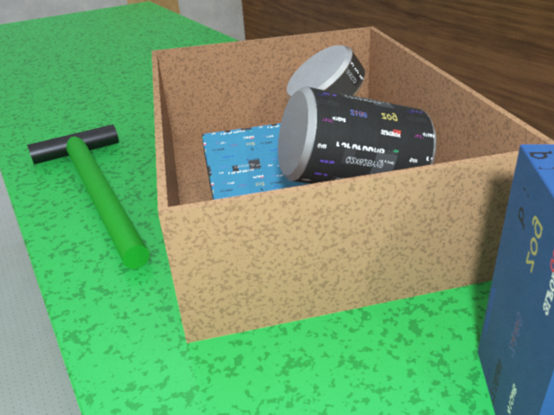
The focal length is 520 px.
The distance from the camera to the hammer at (x=97, y=187) comes out to 576 mm.
Of point (x=395, y=98) and the can at (x=330, y=72), the camera is farther from point (x=395, y=98).
The segment joining the can at (x=330, y=72) and the hammer at (x=97, y=187) has a length of 278 mm.
